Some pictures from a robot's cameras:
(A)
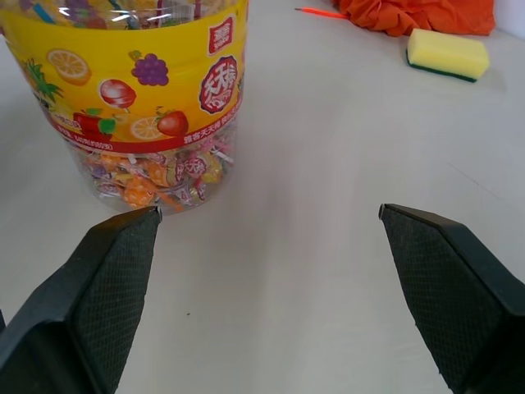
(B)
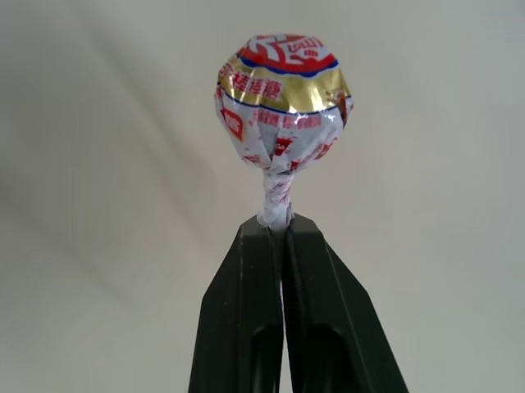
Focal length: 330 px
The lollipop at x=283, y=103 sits seven centimetres from the camera.
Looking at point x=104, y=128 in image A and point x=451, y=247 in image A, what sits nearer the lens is point x=451, y=247 in image A.
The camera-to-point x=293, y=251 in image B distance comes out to eight centimetres.
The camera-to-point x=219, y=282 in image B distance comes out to seven centimetres.
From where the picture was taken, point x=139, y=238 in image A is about eight centimetres away.
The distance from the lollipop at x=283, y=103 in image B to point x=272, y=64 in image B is one centimetre.
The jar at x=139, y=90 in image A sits sixteen centimetres from the camera.
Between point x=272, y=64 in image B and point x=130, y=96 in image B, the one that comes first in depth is point x=272, y=64 in image B.
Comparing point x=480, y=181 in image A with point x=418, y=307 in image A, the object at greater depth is point x=480, y=181 in image A.
